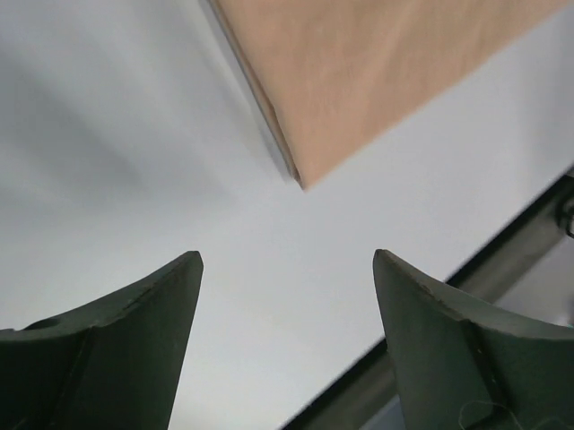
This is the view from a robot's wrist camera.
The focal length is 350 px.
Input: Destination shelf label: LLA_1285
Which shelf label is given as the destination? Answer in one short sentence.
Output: The destination shelf label is LLA_1285.
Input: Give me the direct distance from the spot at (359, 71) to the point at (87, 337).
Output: I get 183mm.
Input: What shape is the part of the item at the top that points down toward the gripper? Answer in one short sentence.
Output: It comes to a pointed corner.
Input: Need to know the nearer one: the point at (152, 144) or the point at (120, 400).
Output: Should be the point at (120, 400).
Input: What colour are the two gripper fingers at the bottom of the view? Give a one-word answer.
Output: Black
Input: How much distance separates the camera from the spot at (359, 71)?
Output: 196mm or so.
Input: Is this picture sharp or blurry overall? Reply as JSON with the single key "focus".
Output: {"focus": "blurry"}
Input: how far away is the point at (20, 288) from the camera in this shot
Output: Around 168mm.
